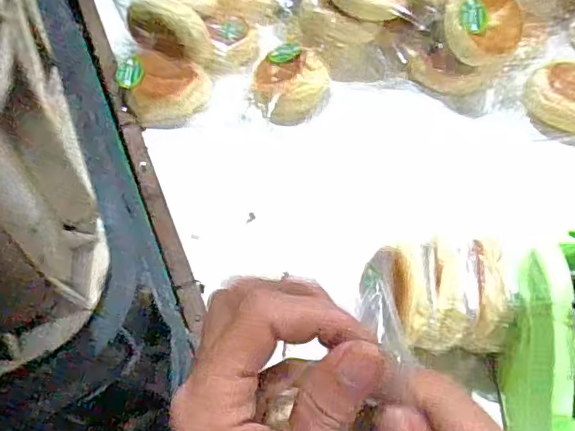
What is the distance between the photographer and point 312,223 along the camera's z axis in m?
0.54

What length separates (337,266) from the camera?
0.51 m

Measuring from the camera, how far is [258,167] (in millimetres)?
574

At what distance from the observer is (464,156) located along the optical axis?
577 mm

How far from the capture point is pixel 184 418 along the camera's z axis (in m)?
0.18

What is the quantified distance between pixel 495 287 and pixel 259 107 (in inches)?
12.73

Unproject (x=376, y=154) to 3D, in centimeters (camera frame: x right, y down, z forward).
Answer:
(9.6, -6.5, 58.3)

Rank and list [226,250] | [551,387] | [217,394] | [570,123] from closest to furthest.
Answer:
[217,394] → [551,387] → [226,250] → [570,123]

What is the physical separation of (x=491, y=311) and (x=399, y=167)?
21.0 cm

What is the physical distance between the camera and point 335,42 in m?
0.62

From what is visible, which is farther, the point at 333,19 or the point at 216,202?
the point at 333,19

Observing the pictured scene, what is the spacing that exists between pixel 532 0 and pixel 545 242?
0.42 metres

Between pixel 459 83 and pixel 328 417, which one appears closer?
pixel 328 417

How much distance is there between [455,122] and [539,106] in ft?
0.29

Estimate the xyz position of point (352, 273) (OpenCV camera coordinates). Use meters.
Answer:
(0.060, 0.053, 0.498)

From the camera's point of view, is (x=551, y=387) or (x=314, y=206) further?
(x=314, y=206)

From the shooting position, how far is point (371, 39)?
0.62 m

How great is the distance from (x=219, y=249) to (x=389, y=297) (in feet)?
0.56

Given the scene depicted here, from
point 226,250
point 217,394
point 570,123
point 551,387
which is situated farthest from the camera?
point 570,123

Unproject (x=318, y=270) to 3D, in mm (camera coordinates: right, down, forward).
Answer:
(29, 52, 506)

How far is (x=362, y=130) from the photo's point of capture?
60.0 centimetres

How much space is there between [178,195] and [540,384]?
0.36 m

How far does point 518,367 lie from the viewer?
1.319ft
